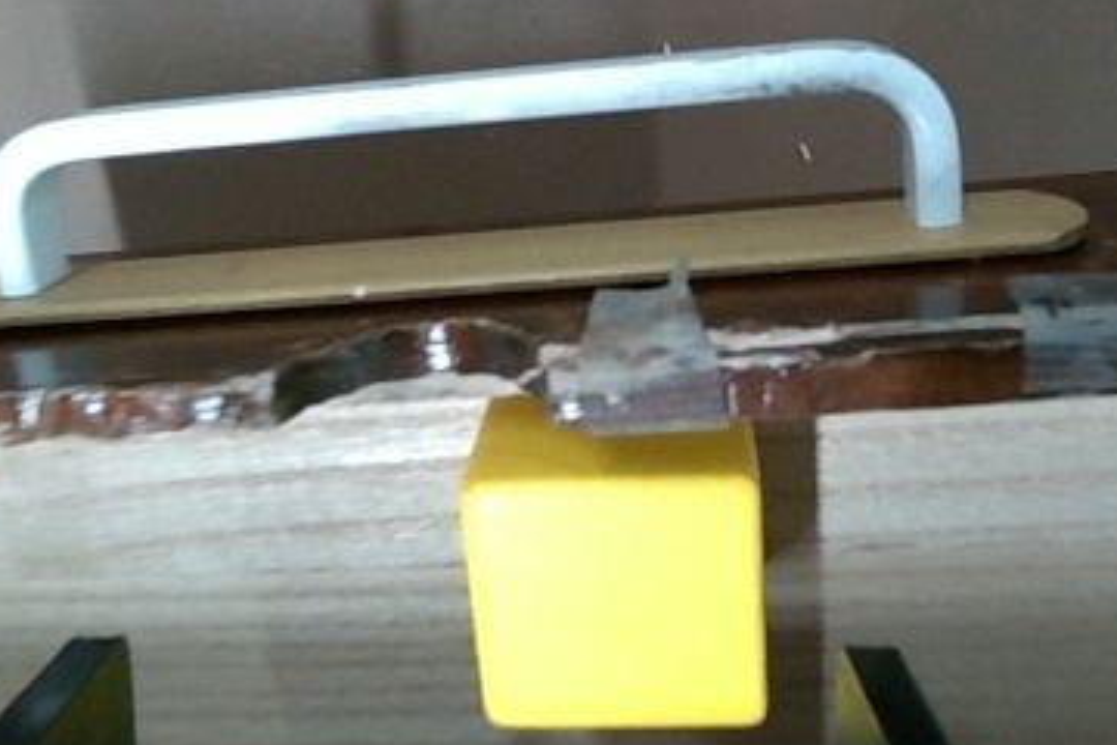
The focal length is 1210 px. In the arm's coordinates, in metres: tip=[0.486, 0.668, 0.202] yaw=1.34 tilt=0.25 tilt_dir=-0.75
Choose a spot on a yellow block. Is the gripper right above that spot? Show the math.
Yellow block: pixel (612, 550)
Where the gripper would land: (535, 525)
Offset right in the picture ≈ 0.012 m
Offset up in the picture ≈ -0.004 m
Picture right, in the arm's axes = (cos(yaw), sin(yaw)) = (cos(1.34), sin(1.34)) = (0.229, 0.973)
Picture up, in the arm's axes = (-sin(yaw), cos(yaw)) = (-0.973, 0.229)
Move = offset right × picture right + offset up × picture up = 0.012 × (0.229, 0.973) + (-0.004) × (-0.973, 0.229) = (0.007, 0.011) m
Goal = tip + move = (0.486, 0.668) + (0.007, 0.011) = (0.493, 0.679) m
Length of the move = √(0.007² + 0.011²) = 0.013 m
Lined up (within 0.02 m)? 0.013 < 0.02, so yes
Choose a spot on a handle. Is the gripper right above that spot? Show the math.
Handle: pixel (674, 79)
Where the gripper would land: (535, 525)
Offset right in the picture ≈ 0.021 m
Offset up in the picture ≈ 0.072 m
Picture right, in the arm's axes = (cos(yaw), sin(yaw)) = (cos(1.34), sin(1.34)) = (0.229, 0.973)
Picture up, in the arm's axes = (-sin(yaw), cos(yaw)) = (-0.973, 0.229)
Move = offset right × picture right + offset up × picture up = 0.021 × (0.229, 0.973) + 0.072 × (-0.973, 0.229) = (-0.065, 0.037) m
Goal = tip + move = (0.486, 0.668) + (-0.065, 0.037) = (0.421, 0.705) m
Length of the move = √((-0.065)² + 0.037²) = 0.075 m
Lined up (within 0.02 m)? 0.075 ≥ 0.02, so no
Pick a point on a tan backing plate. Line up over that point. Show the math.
Tan backing plate: pixel (833, 234)
Where the gripper would land: (535, 525)
Offset right in the picture ≈ 0.047 m
Offset up in the picture ≈ 0.046 m
Picture right, in the arm's axes = (cos(yaw), sin(yaw)) = (cos(1.34), sin(1.34)) = (0.229, 0.973)
Picture up, in the arm's axes = (-sin(yaw), cos(yaw)) = (-0.973, 0.229)
Move = offset right × picture right + offset up × picture up = 0.047 × (0.229, 0.973) + 0.046 × (-0.973, 0.229) = (-0.034, 0.056) m
Goal = tip + move = (0.486, 0.668) + (-0.034, 0.056) = (0.452, 0.724) m
Length of the move = √((-0.034)² + 0.056²) = 0.066 m
Lined up before the move (within 0.02 m)? 0.066 ≥ 0.02, so no
